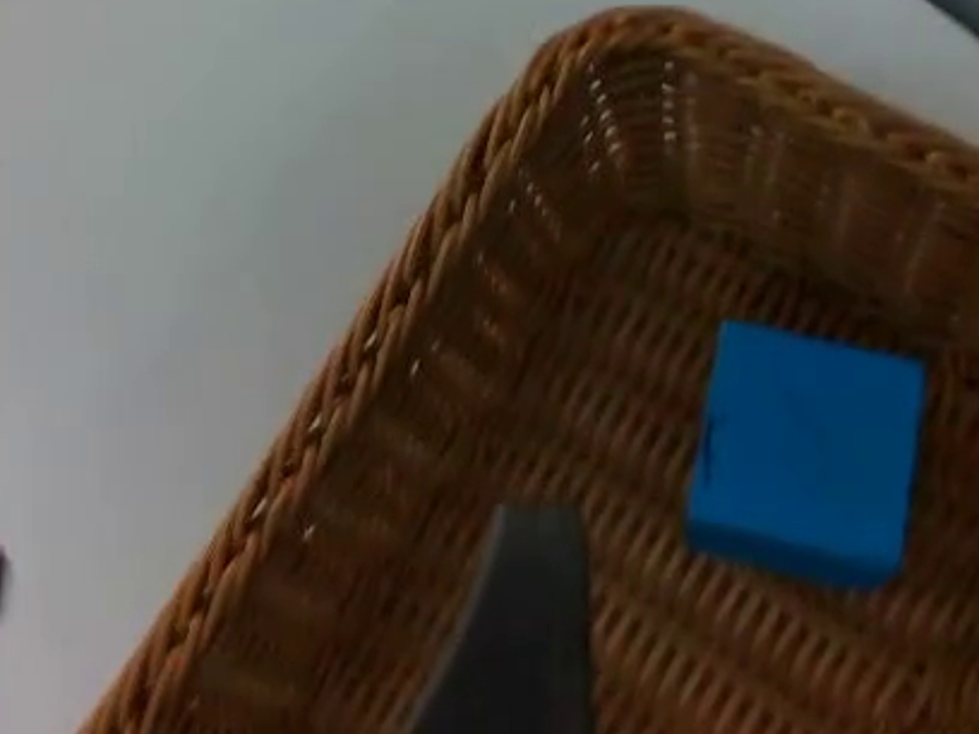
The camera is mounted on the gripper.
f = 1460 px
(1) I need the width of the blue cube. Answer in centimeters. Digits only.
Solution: 4.8
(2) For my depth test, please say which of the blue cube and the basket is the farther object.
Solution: basket
